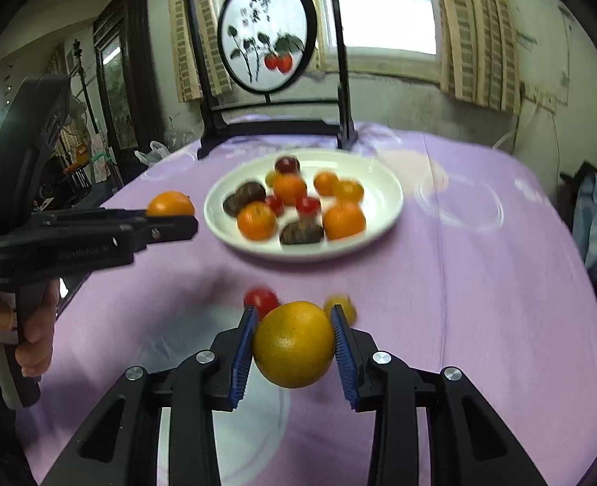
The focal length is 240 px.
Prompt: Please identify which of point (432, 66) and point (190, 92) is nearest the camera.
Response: Point (432, 66).

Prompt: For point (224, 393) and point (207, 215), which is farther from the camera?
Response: Point (207, 215).

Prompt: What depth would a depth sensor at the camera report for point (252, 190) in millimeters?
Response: 278 mm.

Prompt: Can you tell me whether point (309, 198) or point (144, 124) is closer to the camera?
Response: Point (309, 198).

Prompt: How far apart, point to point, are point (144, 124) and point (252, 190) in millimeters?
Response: 1519 mm.

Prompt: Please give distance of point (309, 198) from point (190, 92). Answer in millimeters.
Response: 1084 mm.

